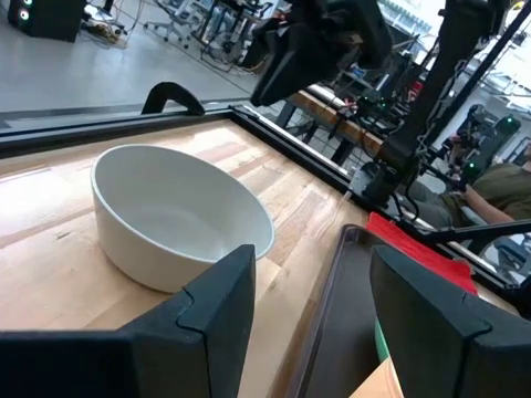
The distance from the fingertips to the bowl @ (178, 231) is 297 mm.
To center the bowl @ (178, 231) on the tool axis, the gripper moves 124 mm left and 103 mm down.
